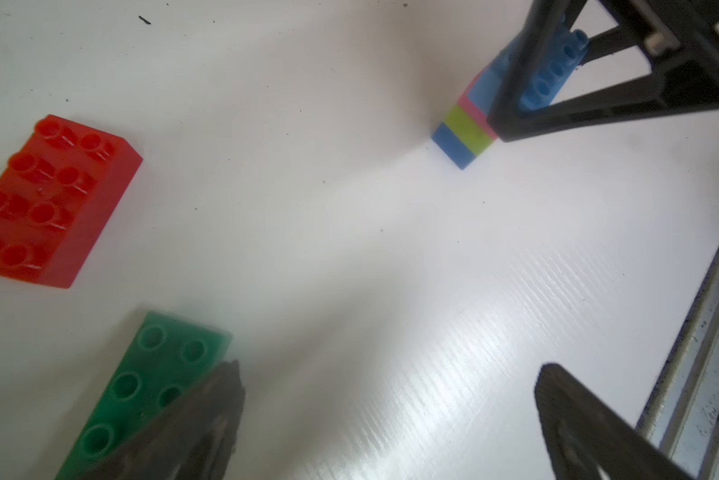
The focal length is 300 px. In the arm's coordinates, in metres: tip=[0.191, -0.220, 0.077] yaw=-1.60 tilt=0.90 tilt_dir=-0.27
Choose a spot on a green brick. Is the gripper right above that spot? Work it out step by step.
Green brick: at (143, 388)
Going straight down, the gripper lands at: (351, 364)
Error right in the image ≈ -0.082 m
Error up in the image ≈ -0.005 m
Image right, in the arm's axes = (cos(yaw), sin(yaw)) = (cos(-1.60), sin(-1.60)) = (-0.029, -1.000)
Image up, in the arm's axes = (-sin(yaw), cos(yaw)) = (1.000, -0.029)
Move = error right · image right + error up · image up = -0.082 · (-0.029, -1.000) + (-0.005) · (1.000, -0.029) = (-0.003, 0.082) m
New position = tip + move = (0.191, -0.220) + (-0.003, 0.082) = (0.188, -0.138) m
Distance to move = √((-0.003)² + 0.082²) = 0.082 m
Lined up (within 0.02 m)? 0.082 ≥ 0.02, so no
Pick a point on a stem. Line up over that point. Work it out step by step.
Stem: at (462, 138)
Going straight down, the gripper lands at: (351, 364)
Error right in the image ≈ 0.057 m
Error up in the image ≈ 0.118 m
Image right, in the arm's axes = (cos(yaw), sin(yaw)) = (cos(-1.60), sin(-1.60)) = (-0.029, -1.000)
Image up, in the arm's axes = (-sin(yaw), cos(yaw)) = (1.000, -0.029)
Move = error right · image right + error up · image up = 0.057 · (-0.029, -1.000) + 0.118 · (1.000, -0.029) = (0.116, -0.060) m
New position = tip + move = (0.191, -0.220) + (0.116, -0.060) = (0.307, -0.280) m
Distance to move = √(0.116² + (-0.060)²) = 0.131 m
Already lined up (within 0.02 m)? 0.131 ≥ 0.02, so no
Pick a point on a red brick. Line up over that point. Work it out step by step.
Red brick: at (41, 199)
Going straight down, the gripper lands at: (351, 364)
Error right in the image ≈ -0.135 m
Error up in the image ≈ 0.060 m
Image right, in the arm's axes = (cos(yaw), sin(yaw)) = (cos(-1.60), sin(-1.60)) = (-0.029, -1.000)
Image up, in the arm's axes = (-sin(yaw), cos(yaw)) = (1.000, -0.029)
Move = error right · image right + error up · image up = -0.135 · (-0.029, -1.000) + 0.060 · (1.000, -0.029) = (0.064, 0.133) m
New position = tip + move = (0.191, -0.220) + (0.064, 0.133) = (0.255, -0.087) m
Distance to move = √(0.064² + 0.133²) = 0.148 m
Already lined up (within 0.02 m)? 0.148 ≥ 0.02, so no
